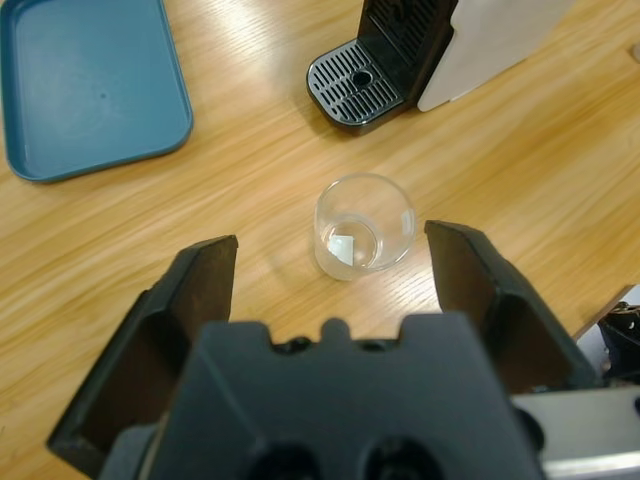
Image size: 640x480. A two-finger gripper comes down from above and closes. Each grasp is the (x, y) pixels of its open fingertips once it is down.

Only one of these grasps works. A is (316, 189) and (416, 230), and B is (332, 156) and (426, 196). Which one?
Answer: A

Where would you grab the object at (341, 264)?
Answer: [[316, 197], [406, 262]]

